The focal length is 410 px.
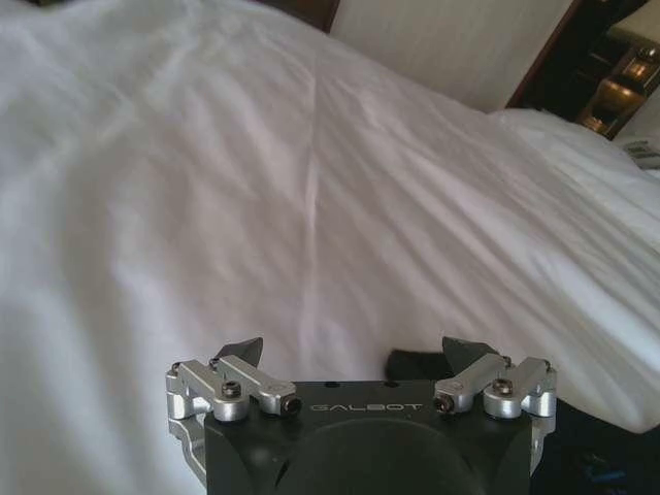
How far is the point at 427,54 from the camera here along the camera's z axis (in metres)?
2.99

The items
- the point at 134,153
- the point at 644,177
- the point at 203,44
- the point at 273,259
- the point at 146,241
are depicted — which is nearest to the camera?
the point at 146,241

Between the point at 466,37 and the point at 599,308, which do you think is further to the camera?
the point at 466,37

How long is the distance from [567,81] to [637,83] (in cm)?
123.7

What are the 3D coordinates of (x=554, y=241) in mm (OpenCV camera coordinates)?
(299, -16, 545)

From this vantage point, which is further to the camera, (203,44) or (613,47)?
(613,47)

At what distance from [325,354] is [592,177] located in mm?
974

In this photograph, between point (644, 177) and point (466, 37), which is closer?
point (644, 177)

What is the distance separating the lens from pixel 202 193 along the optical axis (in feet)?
1.14

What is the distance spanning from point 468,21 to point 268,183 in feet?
10.22

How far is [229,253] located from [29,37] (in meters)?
0.41

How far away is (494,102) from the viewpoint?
3.23 meters

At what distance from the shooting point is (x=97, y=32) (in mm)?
549

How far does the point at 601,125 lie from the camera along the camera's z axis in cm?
204.7

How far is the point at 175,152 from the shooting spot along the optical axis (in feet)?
1.26

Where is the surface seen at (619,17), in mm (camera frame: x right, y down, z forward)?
(1951, -1607, 2752)

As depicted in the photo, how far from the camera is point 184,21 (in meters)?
0.75

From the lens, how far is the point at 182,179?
351 millimetres

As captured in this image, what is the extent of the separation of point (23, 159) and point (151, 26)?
0.49 metres

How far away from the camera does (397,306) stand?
0.33 meters

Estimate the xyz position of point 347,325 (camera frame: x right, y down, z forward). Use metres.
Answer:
(0.011, 0.051, 0.288)

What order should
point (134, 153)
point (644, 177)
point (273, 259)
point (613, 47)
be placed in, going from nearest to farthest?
point (273, 259), point (134, 153), point (644, 177), point (613, 47)

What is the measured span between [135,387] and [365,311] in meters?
0.17
